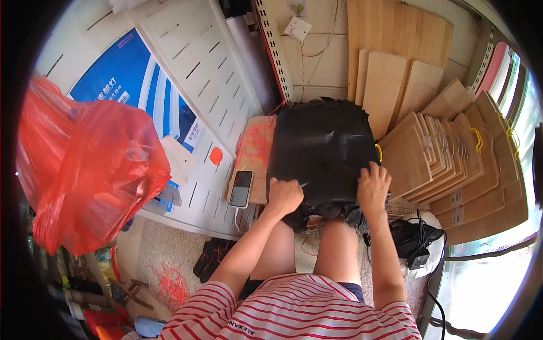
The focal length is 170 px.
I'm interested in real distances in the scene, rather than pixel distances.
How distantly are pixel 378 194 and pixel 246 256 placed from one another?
1.133ft

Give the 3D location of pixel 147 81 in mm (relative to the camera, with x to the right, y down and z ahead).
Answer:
(-315, -199, 278)

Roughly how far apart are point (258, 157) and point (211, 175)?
203 millimetres

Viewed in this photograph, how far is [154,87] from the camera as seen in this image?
0.30m

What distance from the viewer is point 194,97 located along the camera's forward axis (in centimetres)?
45.6

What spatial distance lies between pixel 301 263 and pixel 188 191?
72.9cm

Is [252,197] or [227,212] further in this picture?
[227,212]

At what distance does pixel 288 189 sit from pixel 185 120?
1.156 feet

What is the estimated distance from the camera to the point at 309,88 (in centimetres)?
78.8

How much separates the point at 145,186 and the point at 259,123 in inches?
23.68

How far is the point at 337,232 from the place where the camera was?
500 millimetres

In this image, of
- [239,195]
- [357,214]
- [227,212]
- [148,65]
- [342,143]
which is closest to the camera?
[148,65]

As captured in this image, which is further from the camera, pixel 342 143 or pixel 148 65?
pixel 342 143

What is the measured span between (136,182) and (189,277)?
1.06 meters

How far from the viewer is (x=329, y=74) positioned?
2.364ft

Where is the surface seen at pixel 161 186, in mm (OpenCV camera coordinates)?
(-268, 43, 317)

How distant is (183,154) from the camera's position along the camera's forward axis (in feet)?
1.44

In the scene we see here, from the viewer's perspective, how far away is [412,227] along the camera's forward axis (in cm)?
53.1

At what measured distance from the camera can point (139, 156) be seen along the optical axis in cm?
22.4

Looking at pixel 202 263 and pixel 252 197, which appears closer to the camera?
pixel 252 197

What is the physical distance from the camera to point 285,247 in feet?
1.63

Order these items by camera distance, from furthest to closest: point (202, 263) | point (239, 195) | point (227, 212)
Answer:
point (202, 263)
point (227, 212)
point (239, 195)

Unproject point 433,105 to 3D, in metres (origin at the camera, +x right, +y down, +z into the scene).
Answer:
(0.675, -0.270, 0.516)
